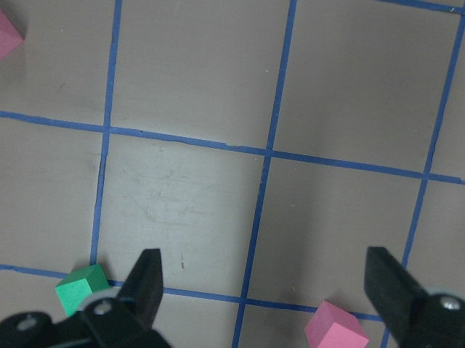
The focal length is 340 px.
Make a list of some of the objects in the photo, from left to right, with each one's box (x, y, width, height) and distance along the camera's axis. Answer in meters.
- pink cube: [0, 9, 23, 50], 0.456 m
- green cube: [55, 265, 55, 51], 0.479 m
- pink cube: [305, 301, 64, 47], 0.479 m

